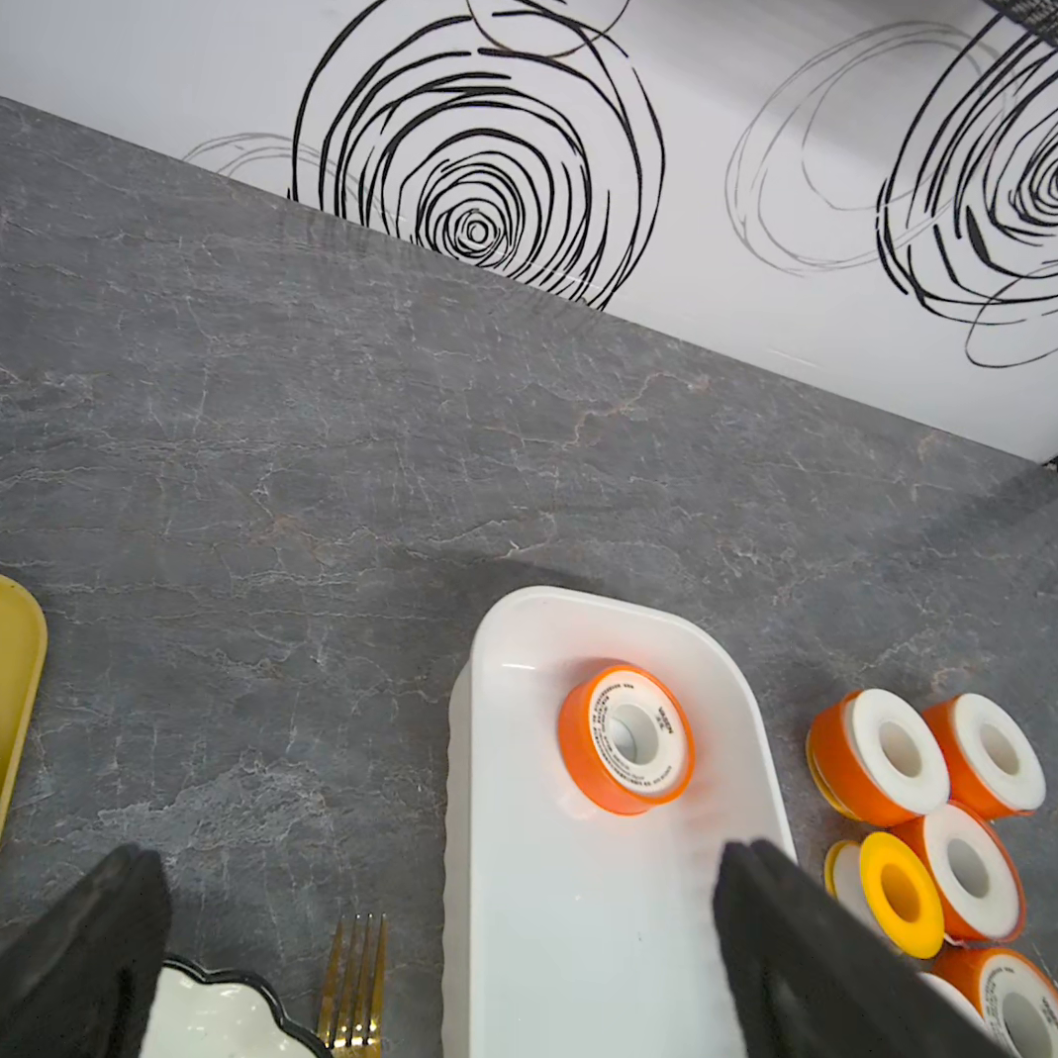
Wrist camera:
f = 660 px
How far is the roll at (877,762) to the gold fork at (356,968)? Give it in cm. It comes to 31.1 centimeters.
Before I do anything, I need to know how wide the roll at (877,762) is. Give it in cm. Somewhere near 7.9 centimeters.
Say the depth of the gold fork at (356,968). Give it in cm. Estimated at 28.3 centimeters.
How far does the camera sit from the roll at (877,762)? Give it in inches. Looks like 15.2 inches.
